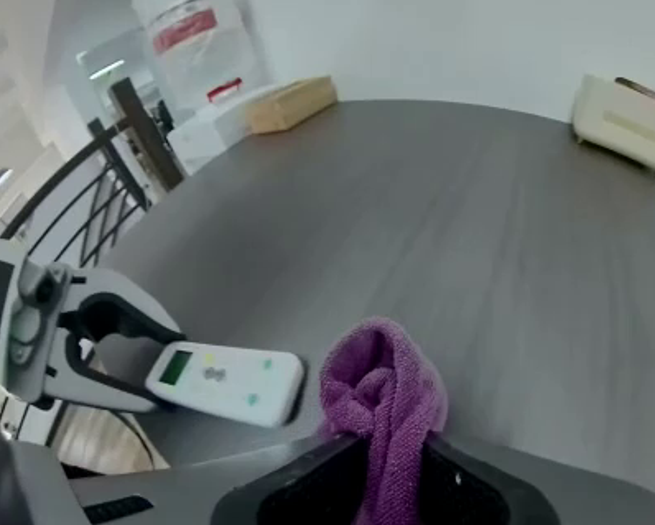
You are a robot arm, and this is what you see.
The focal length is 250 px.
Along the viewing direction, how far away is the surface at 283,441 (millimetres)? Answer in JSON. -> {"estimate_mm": 136}
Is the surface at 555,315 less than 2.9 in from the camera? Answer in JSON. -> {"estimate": false}
